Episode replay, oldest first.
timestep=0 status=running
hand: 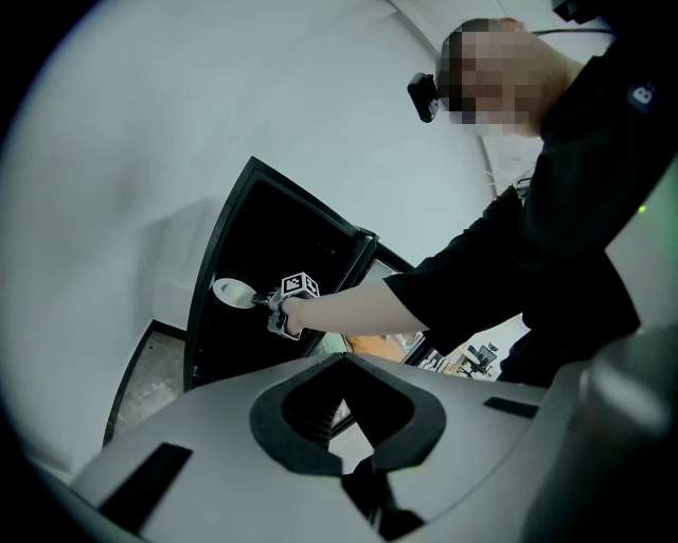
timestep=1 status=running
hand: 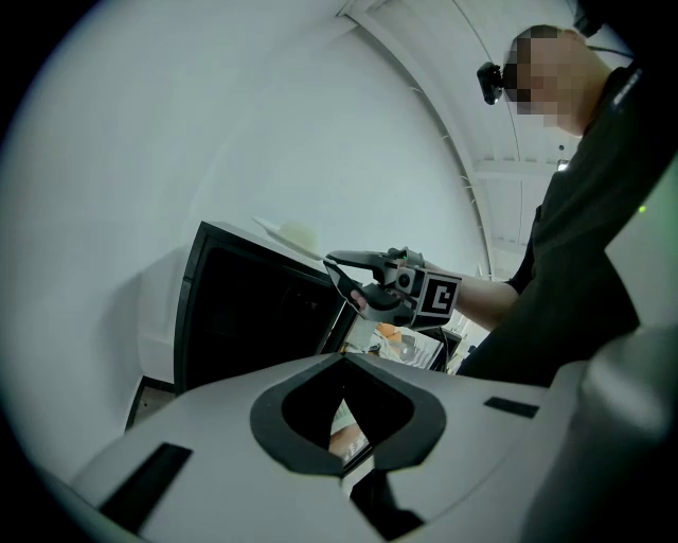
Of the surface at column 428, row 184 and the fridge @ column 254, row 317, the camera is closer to the fridge @ column 254, row 317.
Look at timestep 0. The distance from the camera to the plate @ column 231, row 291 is 441 millimeters.
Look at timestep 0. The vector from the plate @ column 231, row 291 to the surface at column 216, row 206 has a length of 473 millimeters.
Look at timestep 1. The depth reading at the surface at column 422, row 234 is 1308 millimeters.
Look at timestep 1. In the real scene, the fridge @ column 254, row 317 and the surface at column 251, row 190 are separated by 551 millimeters, point to point.
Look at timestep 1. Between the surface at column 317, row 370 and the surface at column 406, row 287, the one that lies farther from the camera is the surface at column 406, row 287.
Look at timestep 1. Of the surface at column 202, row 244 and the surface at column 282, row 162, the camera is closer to the surface at column 202, row 244.
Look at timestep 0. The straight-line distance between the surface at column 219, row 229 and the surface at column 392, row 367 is 402 millimeters.
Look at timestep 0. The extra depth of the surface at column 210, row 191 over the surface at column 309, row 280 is 143 millimeters.
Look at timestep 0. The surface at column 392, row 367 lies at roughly 83 millimeters from the camera.
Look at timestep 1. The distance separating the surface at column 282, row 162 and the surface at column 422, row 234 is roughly 1213 millimeters.
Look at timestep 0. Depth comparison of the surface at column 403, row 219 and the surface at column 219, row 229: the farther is the surface at column 403, row 219.
